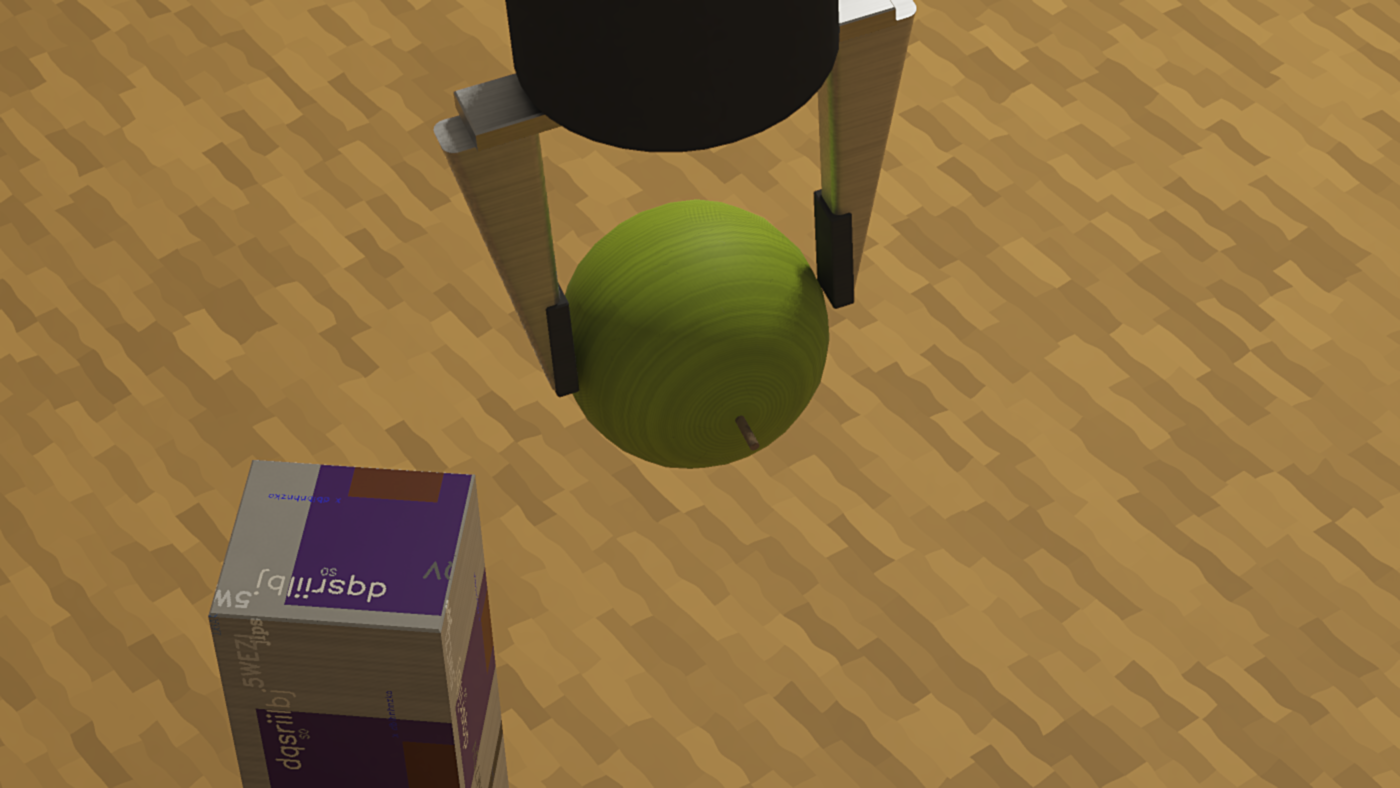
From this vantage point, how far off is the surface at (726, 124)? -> Approx. 734 mm.
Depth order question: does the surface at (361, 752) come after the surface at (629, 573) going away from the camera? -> No.
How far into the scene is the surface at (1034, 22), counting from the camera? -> Approx. 1461 mm.
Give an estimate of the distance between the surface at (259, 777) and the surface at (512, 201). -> Approx. 328 mm.
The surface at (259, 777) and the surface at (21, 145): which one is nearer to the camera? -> The surface at (259, 777).
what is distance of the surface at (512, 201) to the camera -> Approx. 772 mm.
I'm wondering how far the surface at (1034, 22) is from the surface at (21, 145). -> Approx. 448 mm.
